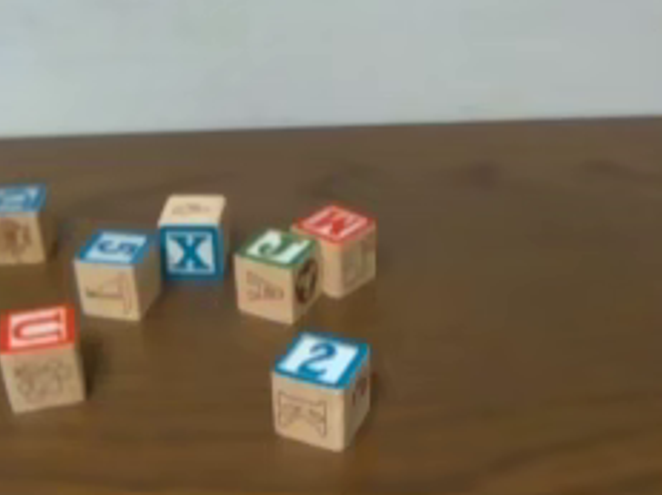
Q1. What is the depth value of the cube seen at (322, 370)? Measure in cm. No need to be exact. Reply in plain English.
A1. The cube seen at (322, 370) is at a depth of 35 centimeters.

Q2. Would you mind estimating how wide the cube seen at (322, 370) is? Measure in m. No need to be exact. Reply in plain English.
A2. The breadth of the cube seen at (322, 370) is about 0.04 meters.

